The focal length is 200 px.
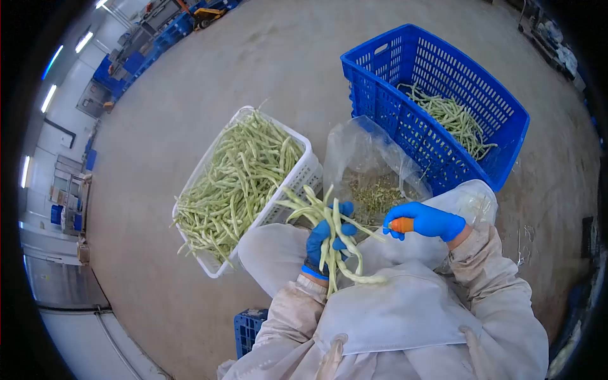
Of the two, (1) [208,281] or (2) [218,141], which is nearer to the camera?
(2) [218,141]

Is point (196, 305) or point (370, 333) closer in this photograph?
point (370, 333)

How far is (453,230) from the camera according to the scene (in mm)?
286

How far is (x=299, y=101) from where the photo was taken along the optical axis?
3.861ft

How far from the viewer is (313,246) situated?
36.1cm

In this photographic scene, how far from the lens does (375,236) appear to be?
0.34 m

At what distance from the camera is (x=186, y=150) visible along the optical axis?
139.6 centimetres

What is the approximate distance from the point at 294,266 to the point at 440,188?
0.67 meters

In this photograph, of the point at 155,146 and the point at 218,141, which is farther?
the point at 155,146

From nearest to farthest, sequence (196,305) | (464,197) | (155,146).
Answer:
(464,197), (196,305), (155,146)

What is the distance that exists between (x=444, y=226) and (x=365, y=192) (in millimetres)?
562

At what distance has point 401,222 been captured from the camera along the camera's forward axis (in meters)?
0.33

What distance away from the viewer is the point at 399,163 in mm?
725

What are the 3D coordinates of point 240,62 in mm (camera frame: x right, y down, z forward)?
(-676, -1226, 1321)

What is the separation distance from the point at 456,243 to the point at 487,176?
0.892 feet

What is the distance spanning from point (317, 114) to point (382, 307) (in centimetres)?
112.5

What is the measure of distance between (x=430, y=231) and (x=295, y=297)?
0.28 m

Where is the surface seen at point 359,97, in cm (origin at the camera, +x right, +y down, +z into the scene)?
(19.3, -45.9, 77.2)

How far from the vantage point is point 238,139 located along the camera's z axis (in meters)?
0.66

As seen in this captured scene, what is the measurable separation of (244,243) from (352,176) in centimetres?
59.8

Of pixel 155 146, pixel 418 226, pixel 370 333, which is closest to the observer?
pixel 370 333

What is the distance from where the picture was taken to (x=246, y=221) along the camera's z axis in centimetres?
63.2

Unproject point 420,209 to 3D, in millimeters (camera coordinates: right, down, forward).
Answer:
(183, 17, 310)
